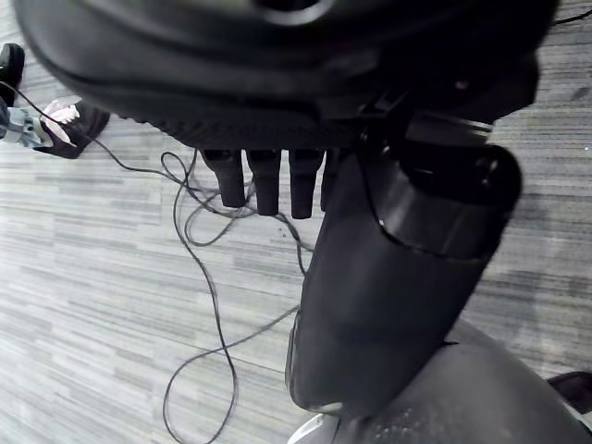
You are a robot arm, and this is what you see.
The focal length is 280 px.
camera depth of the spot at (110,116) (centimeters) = 88.0
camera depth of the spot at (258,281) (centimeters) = 72.3
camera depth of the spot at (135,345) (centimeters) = 89.7
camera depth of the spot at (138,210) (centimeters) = 85.7
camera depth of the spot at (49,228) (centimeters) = 101.7
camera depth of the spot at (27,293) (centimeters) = 109.6
